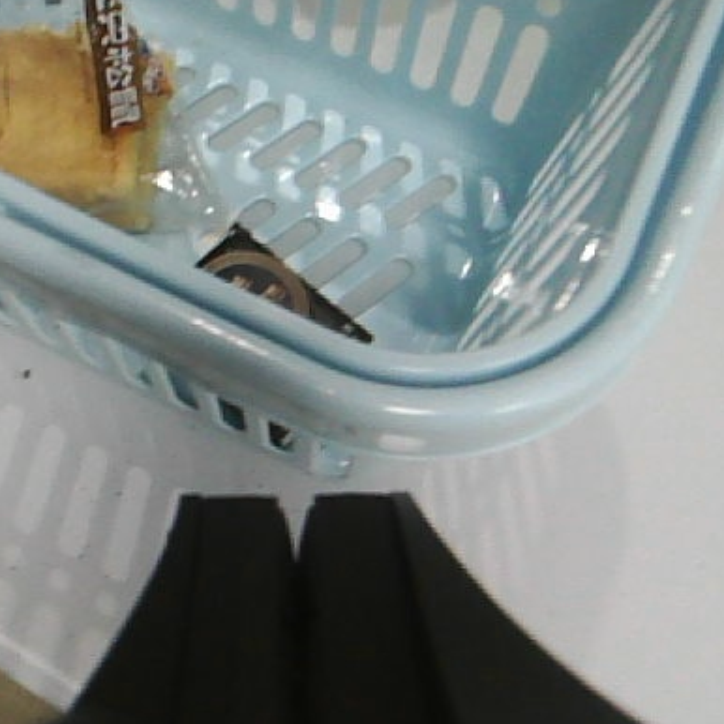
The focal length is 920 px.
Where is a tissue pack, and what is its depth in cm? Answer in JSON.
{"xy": [280, 286], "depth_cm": 36.0}
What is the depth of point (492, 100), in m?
0.39
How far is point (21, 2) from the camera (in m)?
0.44
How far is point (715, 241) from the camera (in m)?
0.41
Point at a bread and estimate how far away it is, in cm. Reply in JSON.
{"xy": [72, 115], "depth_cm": 36.3}
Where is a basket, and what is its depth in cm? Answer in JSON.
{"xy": [509, 385], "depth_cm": 17.8}
